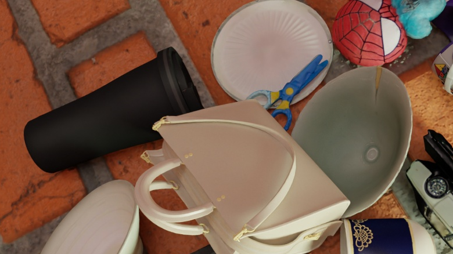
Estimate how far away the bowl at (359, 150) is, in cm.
60.2
